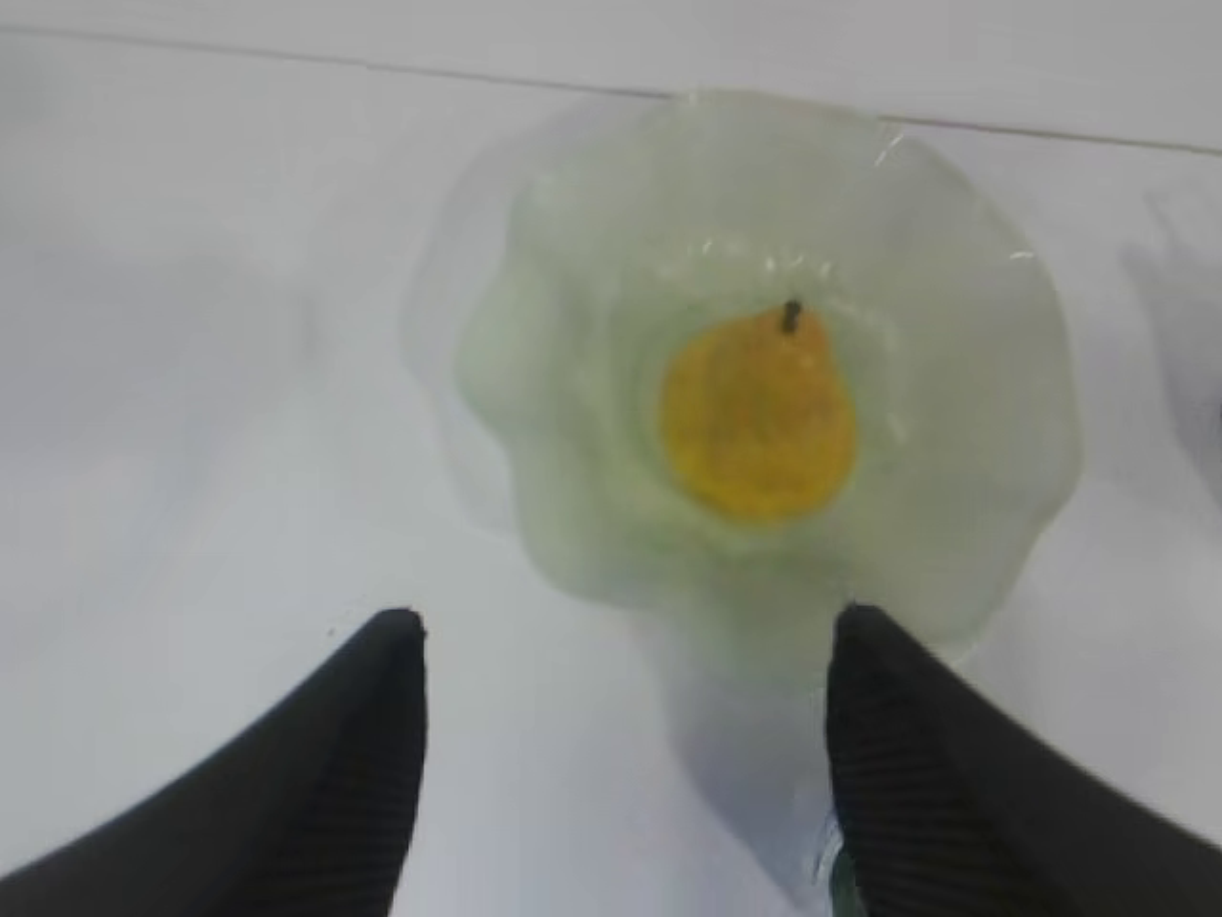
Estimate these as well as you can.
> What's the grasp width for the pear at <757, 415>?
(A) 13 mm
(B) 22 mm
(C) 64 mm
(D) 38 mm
C
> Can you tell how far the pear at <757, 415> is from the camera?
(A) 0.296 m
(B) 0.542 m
A
